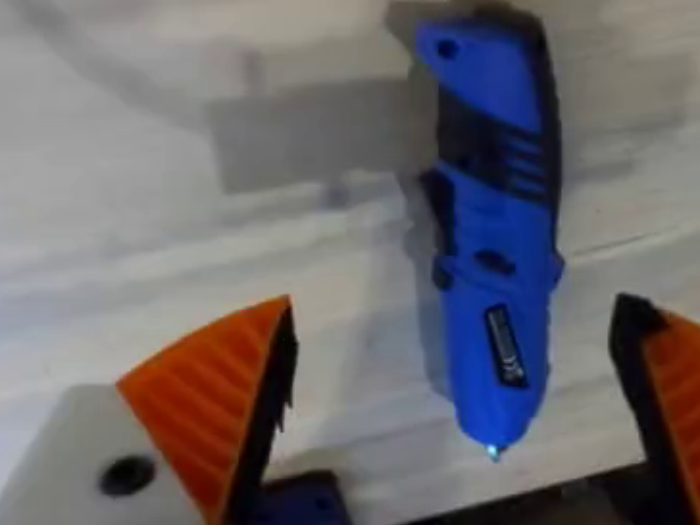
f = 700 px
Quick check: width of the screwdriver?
45 mm or so.

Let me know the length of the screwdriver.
I make the screwdriver about 192 mm.

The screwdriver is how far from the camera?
Around 262 mm.

